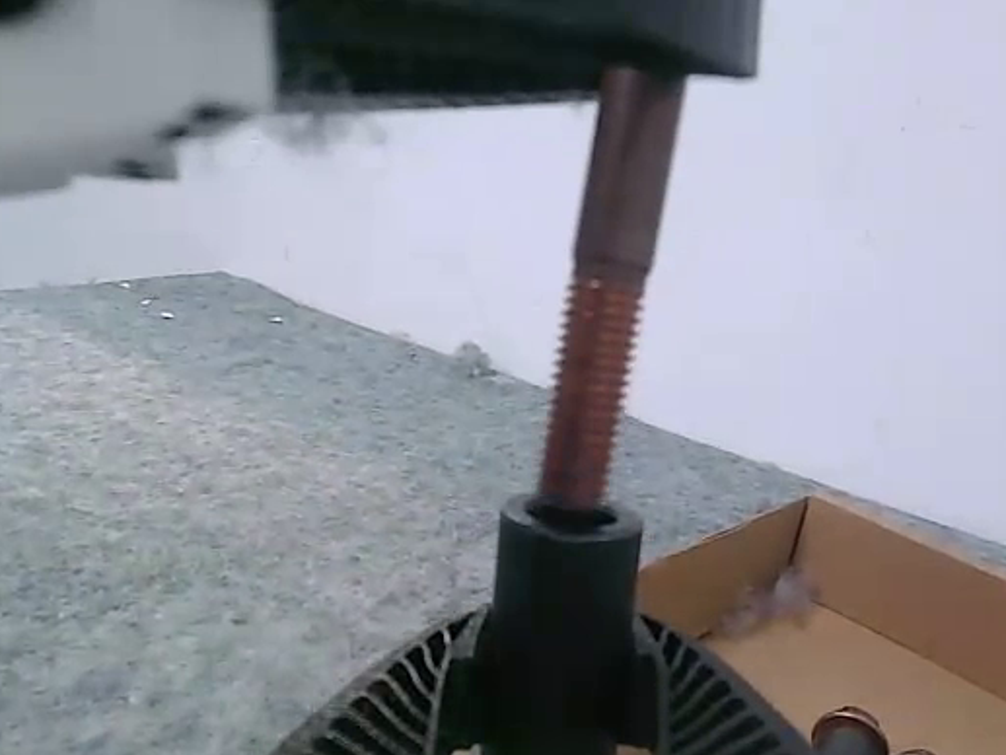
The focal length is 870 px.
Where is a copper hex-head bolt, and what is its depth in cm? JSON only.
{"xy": [639, 111], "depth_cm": 8.8}
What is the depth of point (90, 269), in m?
0.780
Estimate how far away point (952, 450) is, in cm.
42.8
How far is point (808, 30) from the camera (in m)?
0.416
